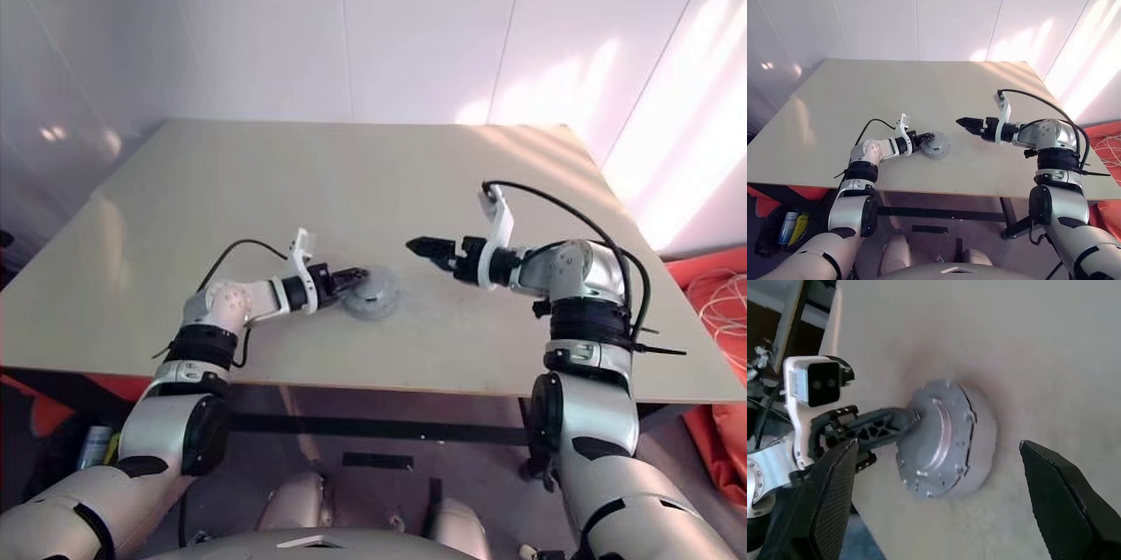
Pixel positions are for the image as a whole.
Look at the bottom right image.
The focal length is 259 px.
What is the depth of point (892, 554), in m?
0.261
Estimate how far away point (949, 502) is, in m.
0.217
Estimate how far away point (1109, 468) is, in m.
0.134
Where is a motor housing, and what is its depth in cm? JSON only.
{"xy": [980, 442], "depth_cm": 17.9}
